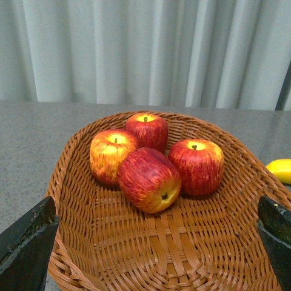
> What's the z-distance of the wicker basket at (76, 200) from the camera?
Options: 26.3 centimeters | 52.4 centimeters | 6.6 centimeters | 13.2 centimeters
26.3 centimeters
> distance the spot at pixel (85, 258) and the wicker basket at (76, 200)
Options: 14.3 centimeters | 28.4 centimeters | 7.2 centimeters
7.2 centimeters
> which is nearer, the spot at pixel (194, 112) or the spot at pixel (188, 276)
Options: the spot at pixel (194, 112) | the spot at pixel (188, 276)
the spot at pixel (188, 276)
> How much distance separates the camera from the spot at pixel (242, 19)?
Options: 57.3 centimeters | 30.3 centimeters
57.3 centimeters
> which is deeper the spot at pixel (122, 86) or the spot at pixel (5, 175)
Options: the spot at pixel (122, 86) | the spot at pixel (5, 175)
the spot at pixel (122, 86)
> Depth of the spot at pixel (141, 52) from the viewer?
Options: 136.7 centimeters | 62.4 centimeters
62.4 centimeters
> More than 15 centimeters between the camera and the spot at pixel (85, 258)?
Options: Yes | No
Yes
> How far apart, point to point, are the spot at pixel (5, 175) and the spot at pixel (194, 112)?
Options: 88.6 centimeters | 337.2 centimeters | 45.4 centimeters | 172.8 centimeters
45.4 centimeters
